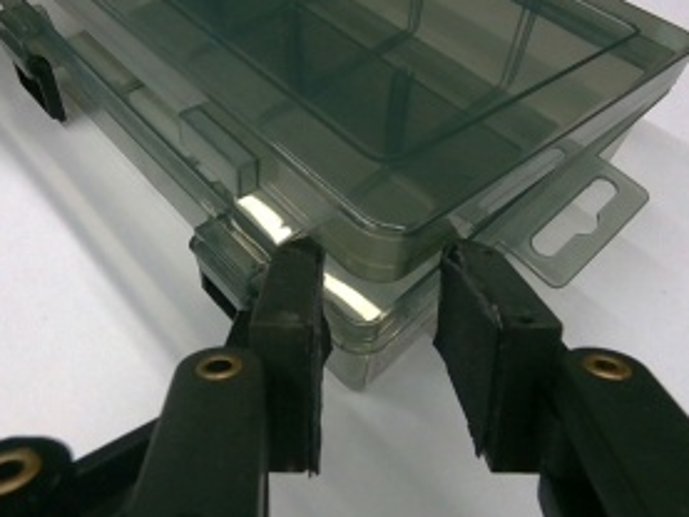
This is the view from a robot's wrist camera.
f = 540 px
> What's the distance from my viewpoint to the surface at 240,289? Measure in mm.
The surface at 240,289 sits about 106mm away.
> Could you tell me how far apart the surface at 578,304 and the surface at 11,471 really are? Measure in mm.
approx 145mm
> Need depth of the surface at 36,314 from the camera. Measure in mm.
152mm or so.
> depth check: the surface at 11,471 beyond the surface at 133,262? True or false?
False.
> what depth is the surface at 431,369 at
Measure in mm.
Estimated at 145mm.
